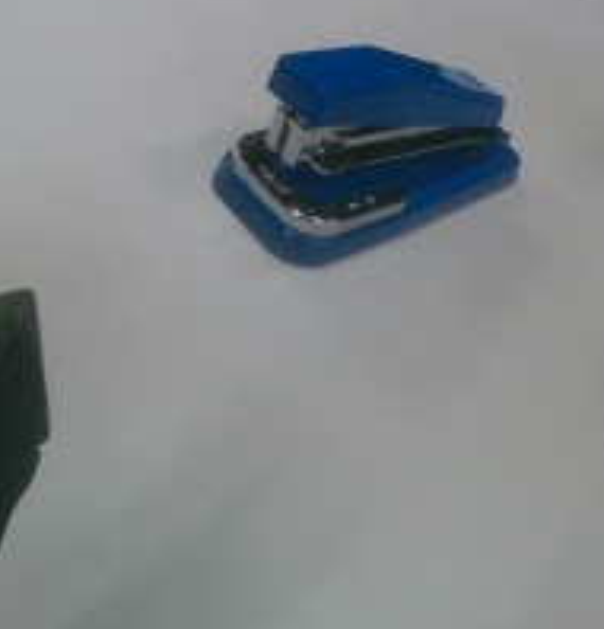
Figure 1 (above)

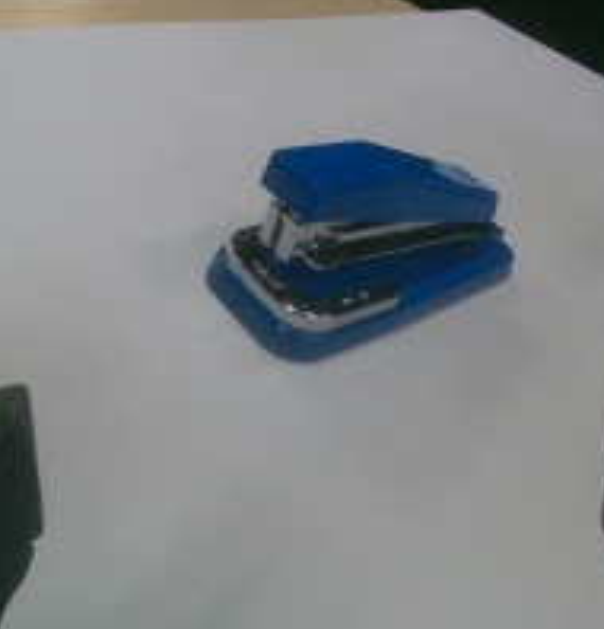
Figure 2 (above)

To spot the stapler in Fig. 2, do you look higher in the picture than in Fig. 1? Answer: no
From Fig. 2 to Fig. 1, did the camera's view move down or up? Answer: down
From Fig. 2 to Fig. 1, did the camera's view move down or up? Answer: down
